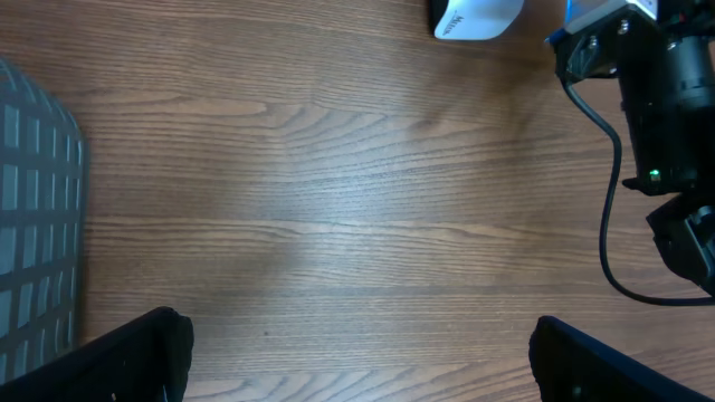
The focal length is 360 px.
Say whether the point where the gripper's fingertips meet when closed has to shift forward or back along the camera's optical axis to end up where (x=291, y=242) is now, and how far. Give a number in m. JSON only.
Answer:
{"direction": "forward", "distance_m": 0.288}

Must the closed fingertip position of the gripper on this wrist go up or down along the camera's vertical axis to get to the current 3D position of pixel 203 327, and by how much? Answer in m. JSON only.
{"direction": "down", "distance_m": 0.093}

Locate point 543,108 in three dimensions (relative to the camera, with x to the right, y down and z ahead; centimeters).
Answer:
(23.4, -11.8, 45.9)

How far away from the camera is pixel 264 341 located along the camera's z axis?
37.4 centimetres

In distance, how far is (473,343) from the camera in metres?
0.43

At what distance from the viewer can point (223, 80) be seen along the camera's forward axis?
1.221 feet

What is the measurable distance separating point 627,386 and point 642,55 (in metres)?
0.31

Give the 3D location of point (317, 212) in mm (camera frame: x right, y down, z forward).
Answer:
(-45, 12, 390)

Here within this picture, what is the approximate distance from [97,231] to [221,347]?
0.16 metres

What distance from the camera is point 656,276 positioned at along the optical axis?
49.2cm

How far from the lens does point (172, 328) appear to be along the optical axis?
93 millimetres

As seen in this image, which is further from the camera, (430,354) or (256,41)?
(430,354)

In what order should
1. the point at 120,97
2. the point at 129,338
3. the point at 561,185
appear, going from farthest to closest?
the point at 561,185
the point at 120,97
the point at 129,338

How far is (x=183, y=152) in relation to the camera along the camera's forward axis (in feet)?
1.19

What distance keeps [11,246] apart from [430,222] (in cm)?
35.4

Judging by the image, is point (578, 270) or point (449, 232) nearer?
point (449, 232)

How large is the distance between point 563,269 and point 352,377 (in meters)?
0.29

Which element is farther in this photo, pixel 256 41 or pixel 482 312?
pixel 482 312

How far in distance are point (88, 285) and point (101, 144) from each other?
5.28 inches

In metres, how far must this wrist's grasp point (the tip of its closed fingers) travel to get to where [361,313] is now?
0.32

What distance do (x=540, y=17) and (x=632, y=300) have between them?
395 millimetres

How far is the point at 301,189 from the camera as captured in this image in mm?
387

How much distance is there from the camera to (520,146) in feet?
1.47

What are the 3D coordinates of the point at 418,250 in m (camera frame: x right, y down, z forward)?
(0.067, 0.056, 0.415)

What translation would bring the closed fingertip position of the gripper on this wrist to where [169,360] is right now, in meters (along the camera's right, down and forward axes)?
(-0.047, 0.006, -0.005)

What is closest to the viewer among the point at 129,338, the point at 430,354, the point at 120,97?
the point at 129,338

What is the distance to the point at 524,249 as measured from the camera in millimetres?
447
